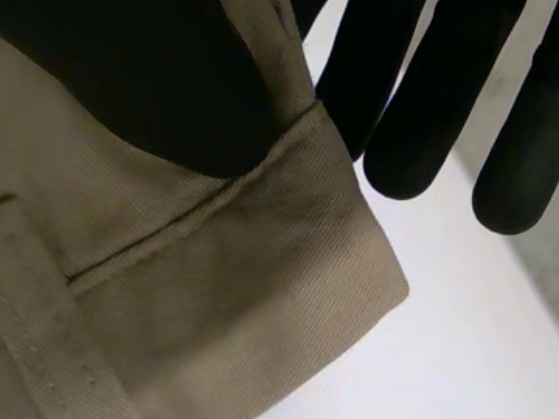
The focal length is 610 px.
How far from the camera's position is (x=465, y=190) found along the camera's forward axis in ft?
1.968

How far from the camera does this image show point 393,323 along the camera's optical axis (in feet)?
1.219

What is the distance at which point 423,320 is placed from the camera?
0.400 metres

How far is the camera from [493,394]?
1.370 ft

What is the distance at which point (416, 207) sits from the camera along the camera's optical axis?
0.490 metres

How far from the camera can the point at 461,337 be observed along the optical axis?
0.428 meters

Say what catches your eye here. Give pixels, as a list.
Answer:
- waistband (64, 312)

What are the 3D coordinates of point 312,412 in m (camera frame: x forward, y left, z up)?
(0.284, -0.016, -0.094)

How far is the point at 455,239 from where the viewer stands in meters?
0.514

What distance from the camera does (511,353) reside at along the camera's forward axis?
0.478 metres
